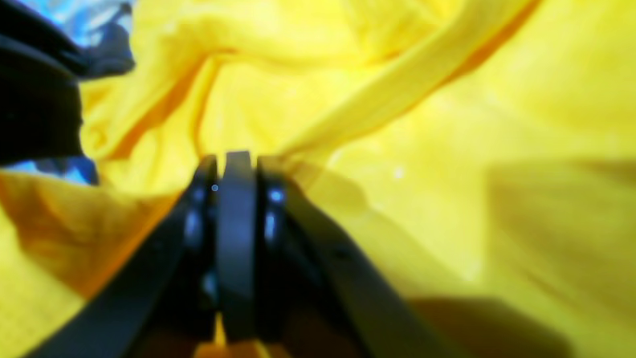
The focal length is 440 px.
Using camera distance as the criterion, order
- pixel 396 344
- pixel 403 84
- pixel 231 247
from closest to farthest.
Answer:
1. pixel 396 344
2. pixel 231 247
3. pixel 403 84

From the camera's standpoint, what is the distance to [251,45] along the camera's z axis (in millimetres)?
172

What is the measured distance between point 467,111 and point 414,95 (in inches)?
0.64

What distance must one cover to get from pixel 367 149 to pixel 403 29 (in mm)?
39

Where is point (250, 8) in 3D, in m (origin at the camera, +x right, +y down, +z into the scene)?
(-0.027, -0.066, 0.174)

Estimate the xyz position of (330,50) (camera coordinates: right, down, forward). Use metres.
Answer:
(0.003, -0.045, 0.163)

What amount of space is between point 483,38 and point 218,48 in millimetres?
95

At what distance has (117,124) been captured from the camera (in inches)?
6.83

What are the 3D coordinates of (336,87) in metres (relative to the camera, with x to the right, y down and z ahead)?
(0.006, -0.032, 0.160)

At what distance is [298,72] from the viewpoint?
0.556 feet

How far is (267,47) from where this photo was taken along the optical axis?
0.17 meters

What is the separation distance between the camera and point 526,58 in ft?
0.47

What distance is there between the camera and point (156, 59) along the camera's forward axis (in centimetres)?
17.4

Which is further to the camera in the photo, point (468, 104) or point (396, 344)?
point (468, 104)

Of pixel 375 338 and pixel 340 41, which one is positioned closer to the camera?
pixel 375 338

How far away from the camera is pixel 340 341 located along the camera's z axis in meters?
0.07

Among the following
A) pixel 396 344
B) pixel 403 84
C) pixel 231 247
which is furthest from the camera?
pixel 403 84

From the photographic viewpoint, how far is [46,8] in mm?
220

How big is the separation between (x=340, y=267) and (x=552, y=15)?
11.7cm

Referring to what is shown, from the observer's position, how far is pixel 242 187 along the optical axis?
9.5 cm
